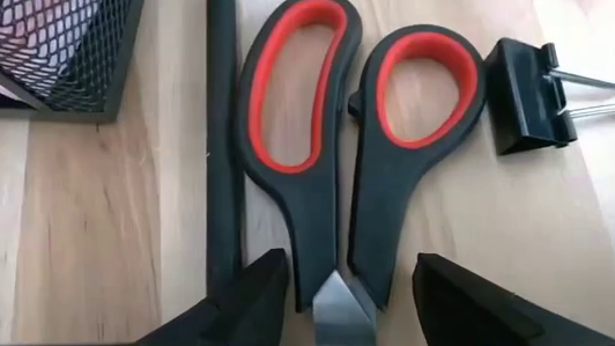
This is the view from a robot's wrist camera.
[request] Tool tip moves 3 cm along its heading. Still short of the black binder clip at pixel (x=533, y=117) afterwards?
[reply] no
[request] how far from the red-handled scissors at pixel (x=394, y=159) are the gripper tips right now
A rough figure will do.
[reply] roughly 3 cm
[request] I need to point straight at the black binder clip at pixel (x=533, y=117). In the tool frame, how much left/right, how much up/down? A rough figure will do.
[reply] right 5 cm / up 4 cm
